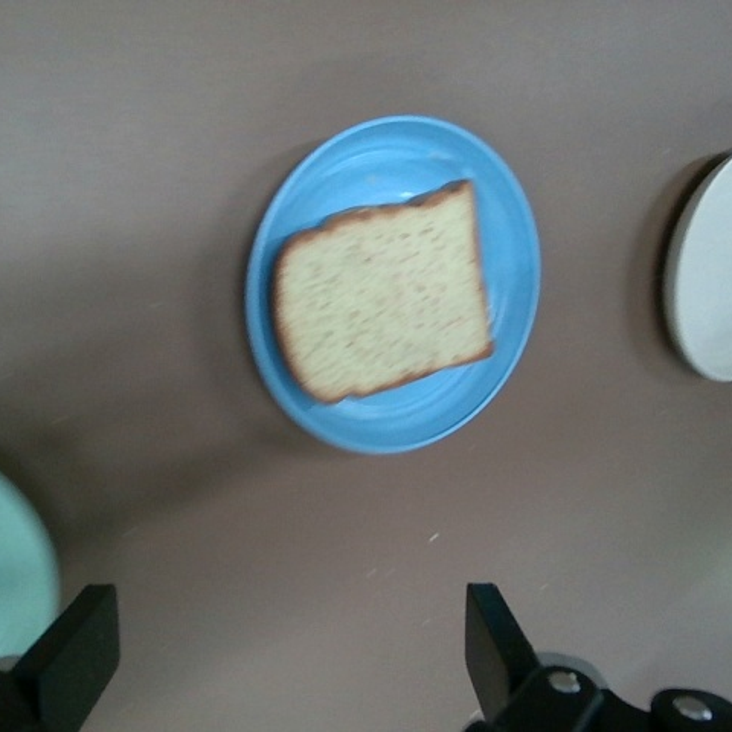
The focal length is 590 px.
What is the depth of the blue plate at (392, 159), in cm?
35.7
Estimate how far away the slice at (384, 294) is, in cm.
36.5
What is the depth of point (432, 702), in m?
0.485
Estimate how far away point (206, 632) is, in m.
0.379
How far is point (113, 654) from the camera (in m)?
0.149
